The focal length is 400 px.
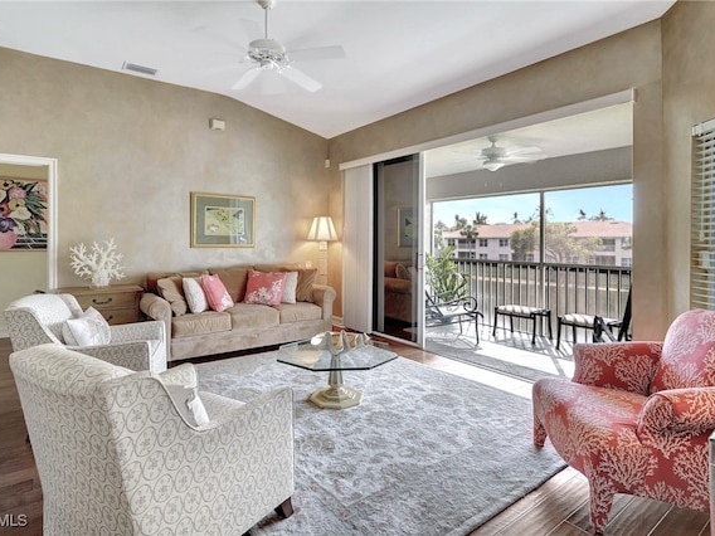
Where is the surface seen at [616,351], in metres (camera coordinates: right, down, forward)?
(1.45, 0.47, 2.29)

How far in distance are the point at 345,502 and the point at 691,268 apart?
2564mm

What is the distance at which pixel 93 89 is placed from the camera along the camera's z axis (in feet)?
13.8

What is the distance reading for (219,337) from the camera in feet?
13.7

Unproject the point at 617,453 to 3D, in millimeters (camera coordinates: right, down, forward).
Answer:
(1075, 770, 1686)

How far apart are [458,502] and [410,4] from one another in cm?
314

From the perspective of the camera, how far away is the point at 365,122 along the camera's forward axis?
5277mm

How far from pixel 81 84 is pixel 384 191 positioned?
11.9 feet

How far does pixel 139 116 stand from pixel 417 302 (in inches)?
154

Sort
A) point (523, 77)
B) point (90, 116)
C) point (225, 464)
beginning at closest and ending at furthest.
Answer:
point (225, 464), point (523, 77), point (90, 116)

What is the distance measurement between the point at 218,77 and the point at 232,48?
0.87m

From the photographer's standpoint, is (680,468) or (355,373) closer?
(680,468)

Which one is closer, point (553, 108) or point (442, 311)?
point (553, 108)

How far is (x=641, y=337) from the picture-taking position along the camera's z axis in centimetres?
300

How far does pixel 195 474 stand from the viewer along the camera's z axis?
50.9 inches

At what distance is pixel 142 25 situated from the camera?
329 cm

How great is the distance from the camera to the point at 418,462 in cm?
224

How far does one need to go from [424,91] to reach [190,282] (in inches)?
128

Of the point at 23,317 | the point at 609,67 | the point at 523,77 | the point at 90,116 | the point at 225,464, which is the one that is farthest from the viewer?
the point at 90,116

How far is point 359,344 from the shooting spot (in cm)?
315

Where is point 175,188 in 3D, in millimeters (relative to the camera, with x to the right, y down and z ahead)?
(-2221, -973, 4759)

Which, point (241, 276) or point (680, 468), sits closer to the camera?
point (680, 468)

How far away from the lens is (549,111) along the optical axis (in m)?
3.38
